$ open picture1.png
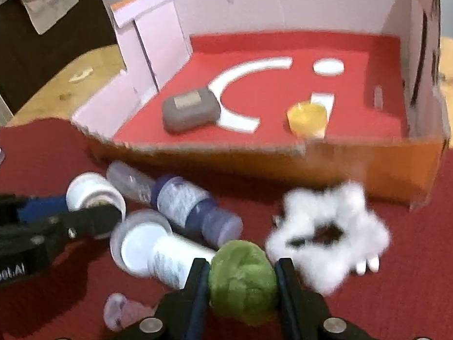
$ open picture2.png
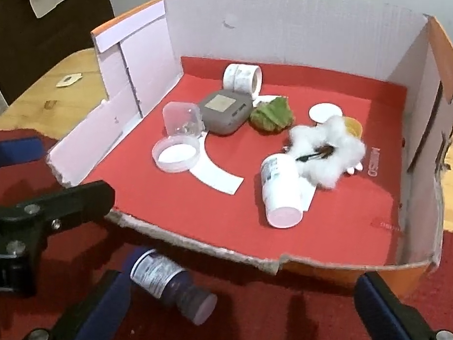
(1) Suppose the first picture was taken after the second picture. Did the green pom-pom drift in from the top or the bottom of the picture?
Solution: the top
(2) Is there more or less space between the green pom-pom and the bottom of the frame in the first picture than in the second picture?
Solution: less
